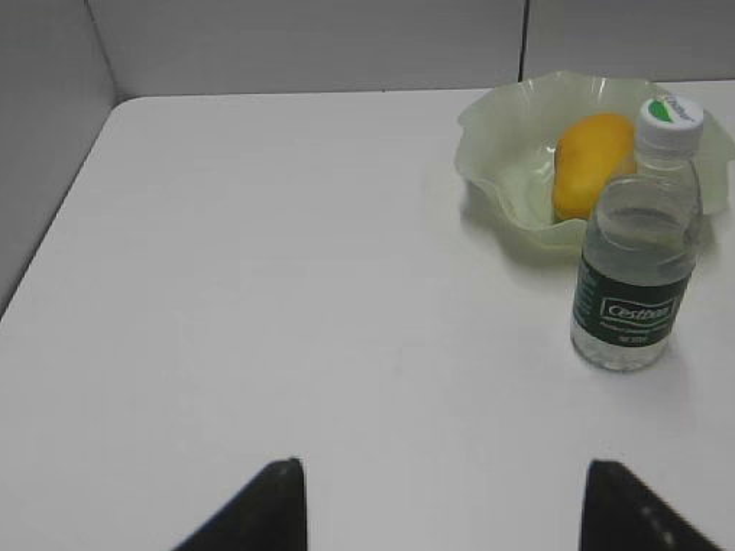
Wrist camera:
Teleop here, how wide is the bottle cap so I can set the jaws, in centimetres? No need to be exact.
3 centimeters
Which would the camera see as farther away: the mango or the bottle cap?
the mango
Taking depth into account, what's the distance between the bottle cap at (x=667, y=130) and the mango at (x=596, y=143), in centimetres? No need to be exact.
20 centimeters
